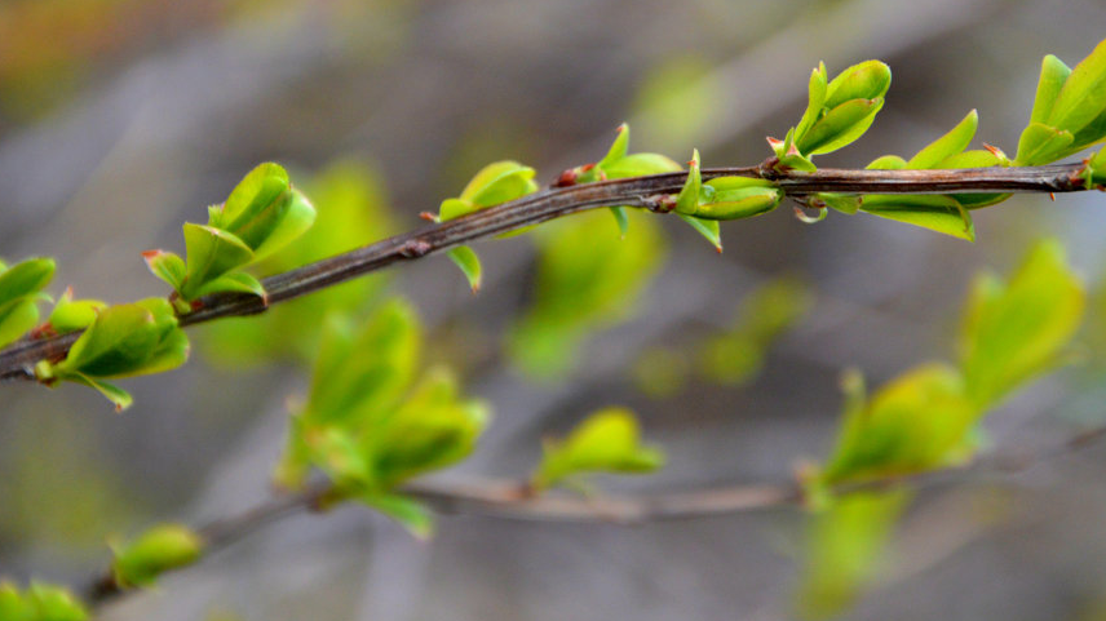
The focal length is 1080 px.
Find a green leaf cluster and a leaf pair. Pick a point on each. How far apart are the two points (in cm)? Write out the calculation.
Green leaf cluster: pixel (961, 389), depth: about 11.7 cm
Leaf pair: pixel (379, 416), depth: about 10.4 cm
Gap in the image plane: about 6.0 cm
Depth gap = 11.7 - 10.4 = 1.3 cm
Straight-line distance = sqrt(gap in the image plane^2 + depth gap^2) = sqrt(6.0^2 + 1.3^2) = 6.1 cm
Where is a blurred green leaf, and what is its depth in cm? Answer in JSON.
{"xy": [1020, 324], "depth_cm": 11.5}
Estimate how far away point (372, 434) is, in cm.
10.2
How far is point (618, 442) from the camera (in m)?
0.110
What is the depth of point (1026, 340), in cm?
11.6
